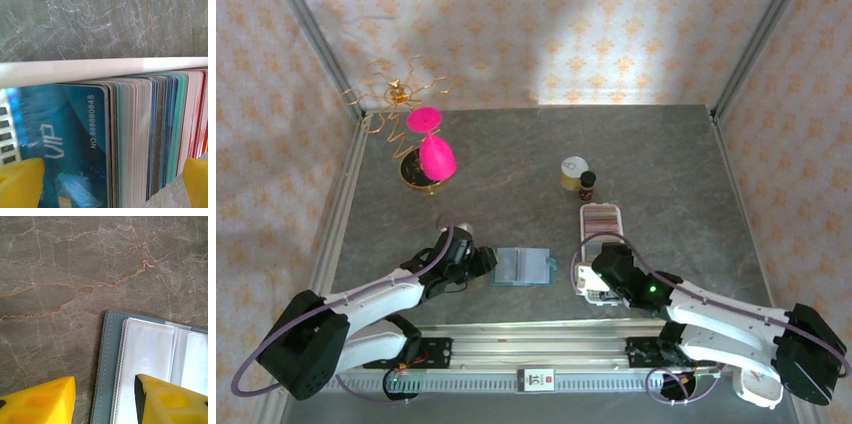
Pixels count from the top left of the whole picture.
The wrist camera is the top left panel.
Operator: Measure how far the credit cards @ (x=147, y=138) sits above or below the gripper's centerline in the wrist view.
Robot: 11 mm up in the tool frame.
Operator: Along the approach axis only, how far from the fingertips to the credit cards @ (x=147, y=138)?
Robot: About 10 mm.
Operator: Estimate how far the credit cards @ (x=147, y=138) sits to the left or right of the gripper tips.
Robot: About 19 mm right, I think.
